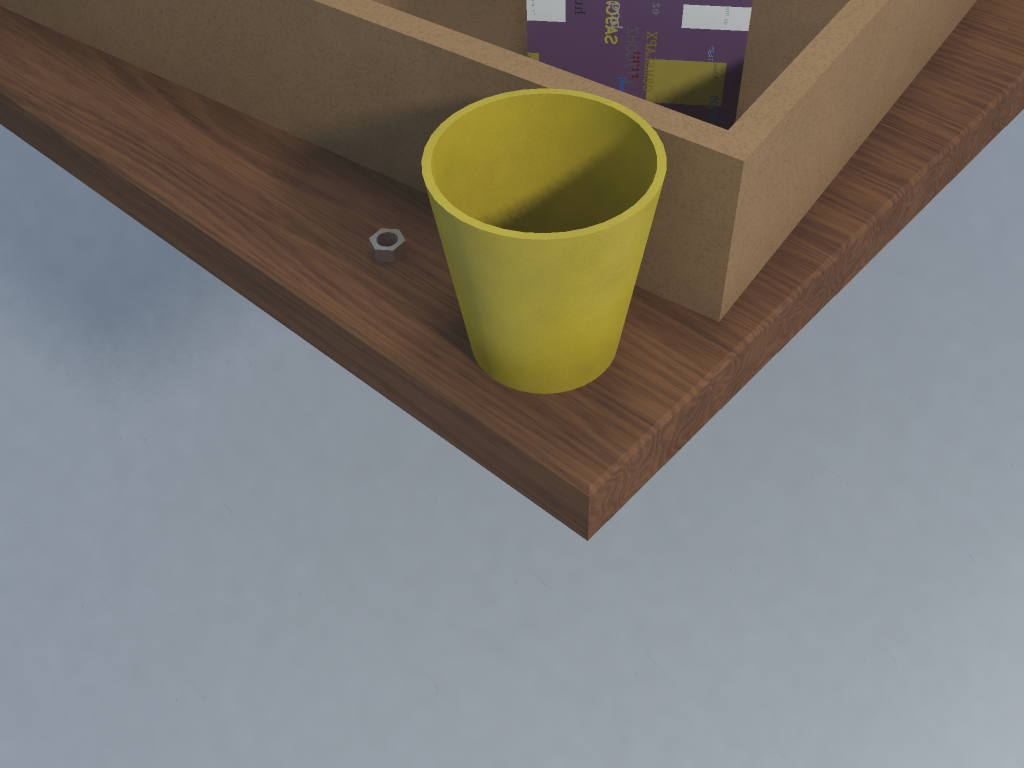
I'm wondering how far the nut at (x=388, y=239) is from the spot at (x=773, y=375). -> 38.6 inches
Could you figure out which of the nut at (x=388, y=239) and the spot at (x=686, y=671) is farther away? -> The spot at (x=686, y=671)
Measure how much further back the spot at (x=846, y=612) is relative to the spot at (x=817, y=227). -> 27.2 inches
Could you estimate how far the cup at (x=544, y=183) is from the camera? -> 16.4 inches
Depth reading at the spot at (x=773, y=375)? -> 54.2 inches
